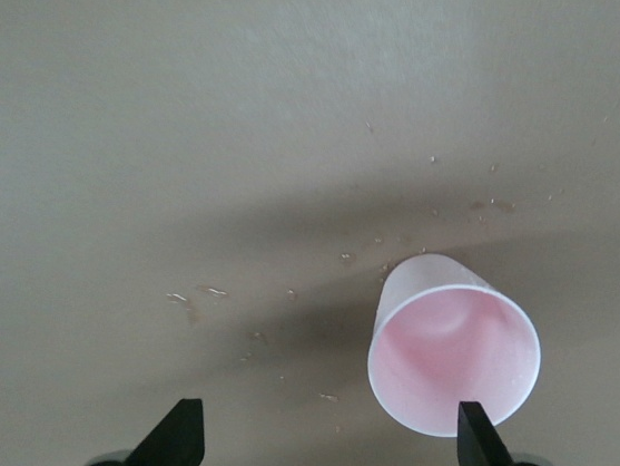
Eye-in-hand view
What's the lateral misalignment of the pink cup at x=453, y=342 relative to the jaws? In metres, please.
0.067 metres to the right or so.
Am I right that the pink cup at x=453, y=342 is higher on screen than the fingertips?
Yes.
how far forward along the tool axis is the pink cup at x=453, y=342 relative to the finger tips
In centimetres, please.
9.6 centimetres from the fingertips.
